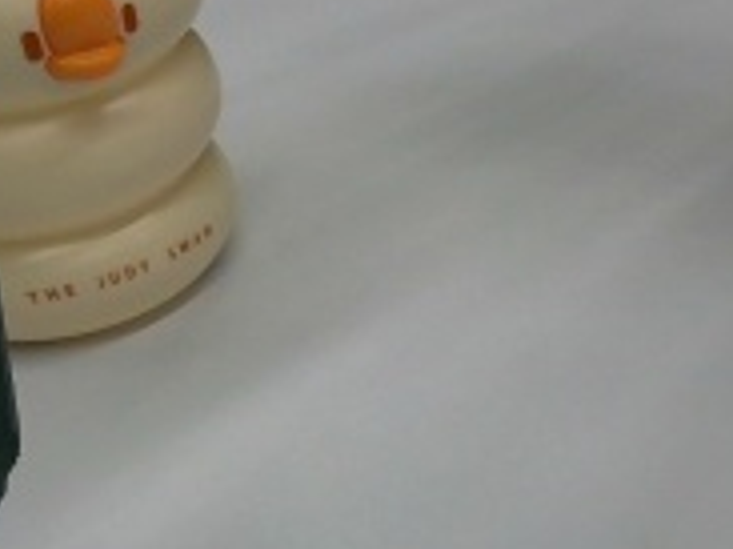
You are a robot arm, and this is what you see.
Prompt: Which sits in front relative to the camera, the spot at column 714, row 222 or the spot at column 130, row 222?
Response: the spot at column 130, row 222

Prompt: Which sits in front relative to the camera, the spot at column 6, row 146 or the spot at column 494, row 302?
Response: the spot at column 6, row 146

Prompt: Which sits in front relative to the camera, the spot at column 78, row 186 or the spot at column 562, row 78?
Response: the spot at column 78, row 186

